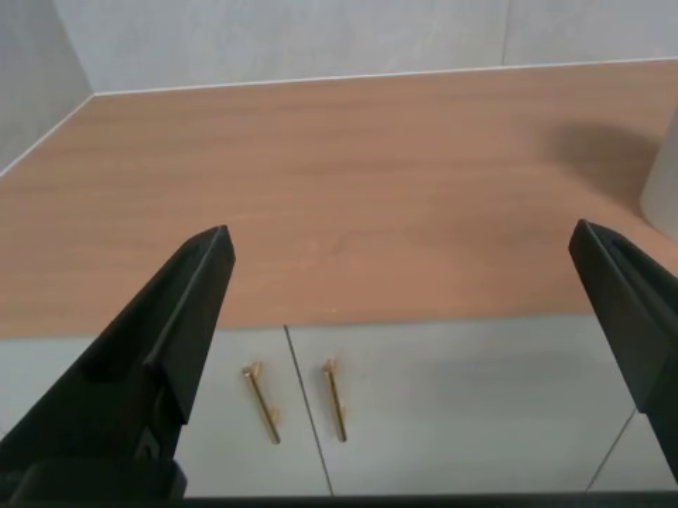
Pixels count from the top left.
<question>What is the true 3D distance from the spot at pixel <451, 435> to the spot at pixel <387, 98>?</question>
<answer>53.9 cm</answer>
<question>Tell me how far into the scene the spot at pixel <31, 44> sits, measured from the camera.</question>
<answer>75.3 cm</answer>
<question>How much farther from the viewer is the spot at pixel <45, 75> than the spot at pixel <367, 186>?</question>
<answer>22.1 cm</answer>
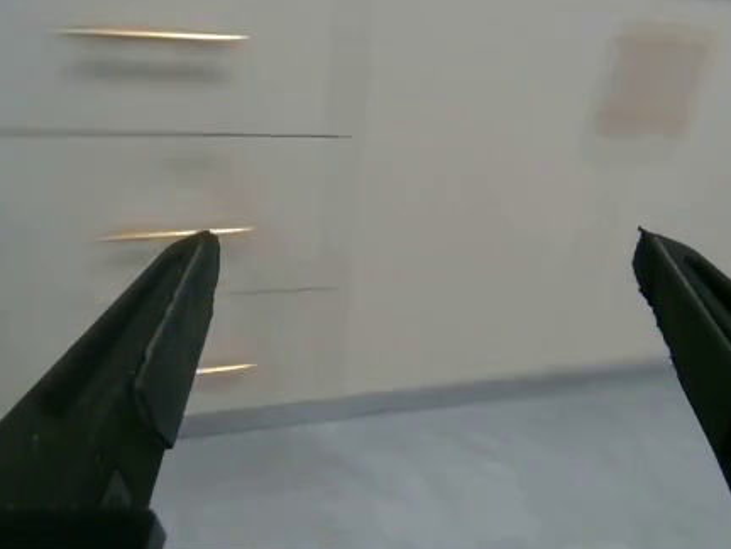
<question>What is the true 3D distance from the spot at pixel <61, 126> to the spot at pixel <670, 183>?</question>
<answer>82.5 cm</answer>
<question>Tell me how far into the scene the spot at pixel <151, 139> sits, measured from the camera.</question>
<answer>61.8 cm</answer>
<question>How much farther from the viewer is the spot at pixel <652, 385> than the spot at pixel <532, 539>?</question>
<answer>30.0 cm</answer>
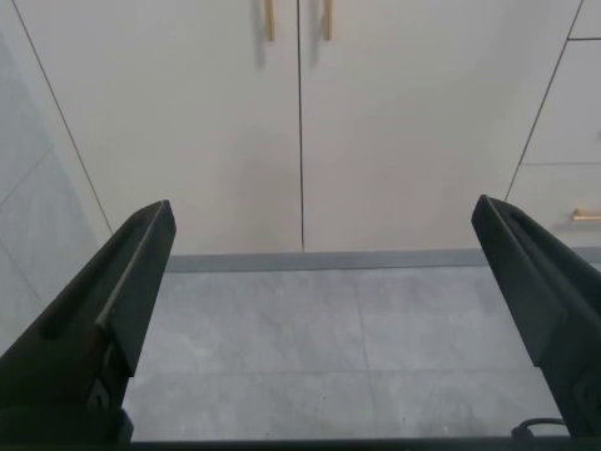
<question>What is the true 3D distance from the spot at pixel <215, 30> to the spot at pixel <357, 243>?</question>
<answer>51.4 cm</answer>
<question>Tell me how far into the scene the spot at pixel <357, 243> sits, measured from the camera.</question>
<answer>90.5 cm</answer>
<question>How much farther from the viewer is the spot at pixel <253, 243> than the spot at pixel <447, 134>?</question>
<answer>16.8 cm</answer>
